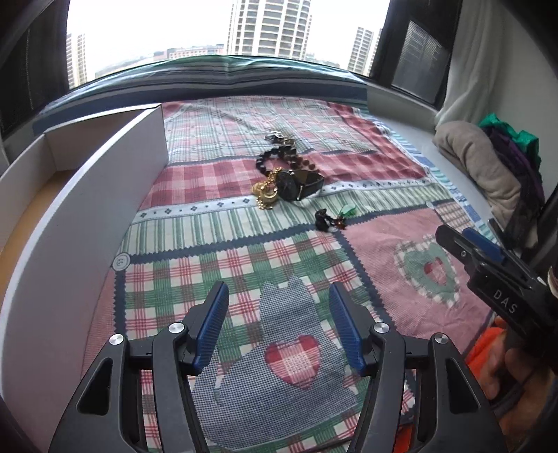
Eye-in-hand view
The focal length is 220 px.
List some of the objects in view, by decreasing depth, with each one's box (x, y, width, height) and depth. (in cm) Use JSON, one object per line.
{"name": "black bead bracelet", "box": [256, 145, 62, 31], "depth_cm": 33.1}
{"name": "gold bracelet", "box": [251, 167, 32, 42], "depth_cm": 26.8}
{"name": "black wristwatch", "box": [276, 169, 48, 32], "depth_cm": 26.1}

